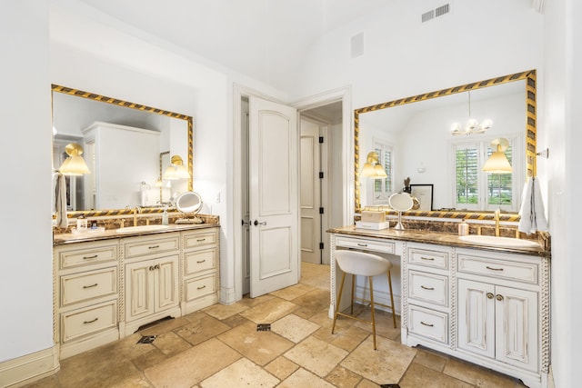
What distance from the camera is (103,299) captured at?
2.34 metres

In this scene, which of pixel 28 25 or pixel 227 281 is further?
pixel 227 281

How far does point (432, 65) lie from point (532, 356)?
8.07 feet

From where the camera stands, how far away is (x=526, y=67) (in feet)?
7.22

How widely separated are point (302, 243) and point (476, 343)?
3.39 m

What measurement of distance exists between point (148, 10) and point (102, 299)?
253 centimetres

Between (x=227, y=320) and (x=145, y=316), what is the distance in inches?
30.4

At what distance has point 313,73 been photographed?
11.8 feet

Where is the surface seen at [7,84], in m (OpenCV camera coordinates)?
(-1.90, -0.73, 1.86)

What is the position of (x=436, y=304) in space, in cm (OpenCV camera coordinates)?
(114, 87, 217)

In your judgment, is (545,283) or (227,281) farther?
(227,281)

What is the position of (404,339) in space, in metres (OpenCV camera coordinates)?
(0.95, 1.22, 2.32)

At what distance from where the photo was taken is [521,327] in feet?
5.97

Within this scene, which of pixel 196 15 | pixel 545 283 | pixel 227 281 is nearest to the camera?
pixel 545 283

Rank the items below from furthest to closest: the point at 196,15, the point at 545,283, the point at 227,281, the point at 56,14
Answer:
the point at 227,281, the point at 196,15, the point at 56,14, the point at 545,283

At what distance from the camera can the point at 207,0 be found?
8.60 ft

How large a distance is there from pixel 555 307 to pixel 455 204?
113 cm

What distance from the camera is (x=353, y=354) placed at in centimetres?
218

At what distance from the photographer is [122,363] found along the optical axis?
6.83 ft

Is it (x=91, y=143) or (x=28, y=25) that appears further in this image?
(x=91, y=143)

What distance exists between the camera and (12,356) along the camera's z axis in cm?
185

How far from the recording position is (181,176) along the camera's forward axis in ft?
11.2

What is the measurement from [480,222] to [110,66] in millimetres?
3919
